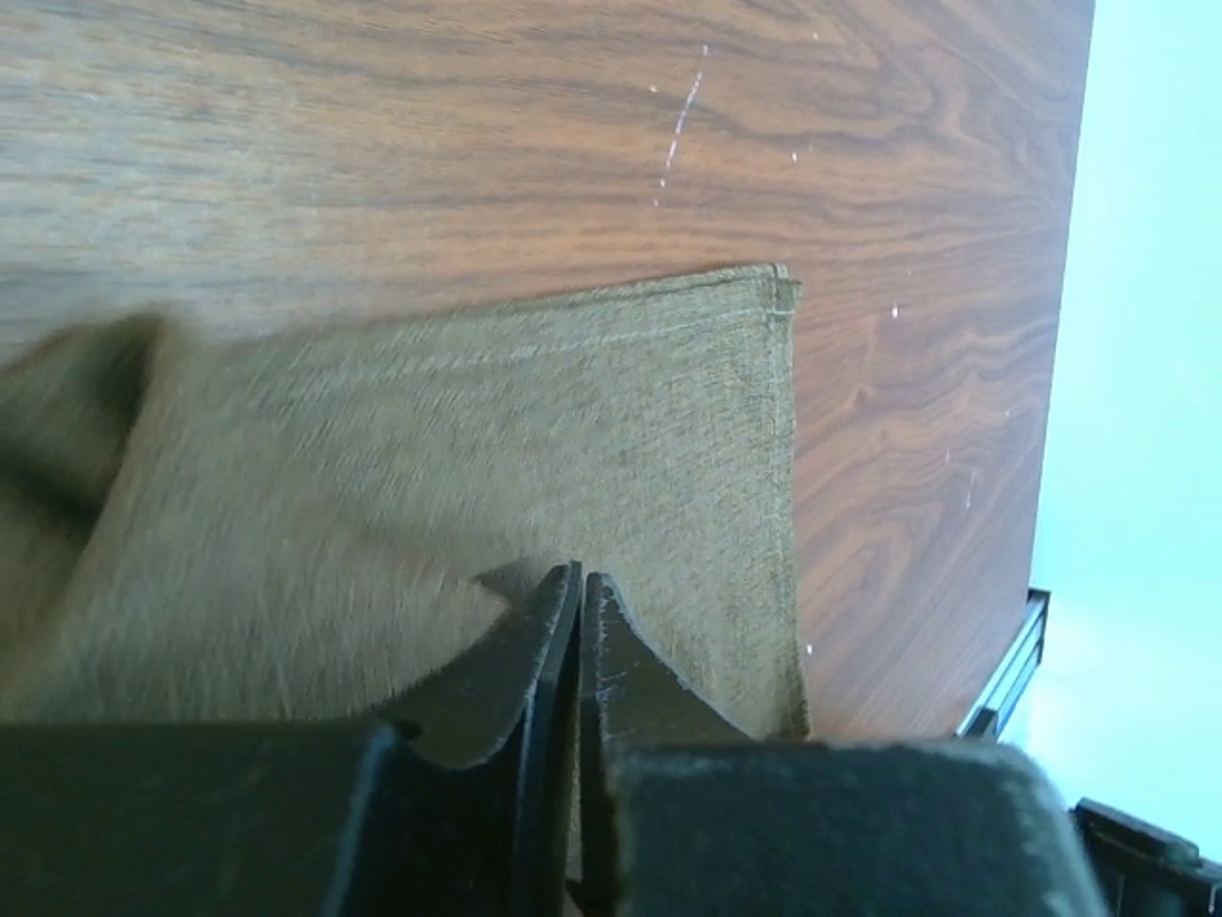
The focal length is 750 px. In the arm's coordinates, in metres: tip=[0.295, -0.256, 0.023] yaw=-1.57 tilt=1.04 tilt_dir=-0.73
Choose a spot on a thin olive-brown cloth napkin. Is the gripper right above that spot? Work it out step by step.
Thin olive-brown cloth napkin: pixel (277, 526)
Where the gripper would land: (526, 571)
Offset right in the image ≈ -0.053 m
Offset up in the image ≈ 0.020 m
Image right, in the arm's axes = (cos(yaw), sin(yaw)) = (cos(-1.57), sin(-1.57)) = (0.001, -1.000)
Image up, in the arm's axes = (-sin(yaw), cos(yaw)) = (1.000, 0.001)
Move = offset right · image right + offset up · image up = -0.053 · (0.001, -1.000) + 0.020 · (1.000, 0.001) = (0.020, 0.053) m
New position = tip + move = (0.295, -0.256) + (0.020, 0.053) = (0.315, -0.203) m
Length of the move = √(0.020² + 0.053²) = 0.057 m
Lined up (within 0.02 m)? 0.057 ≥ 0.02, so no
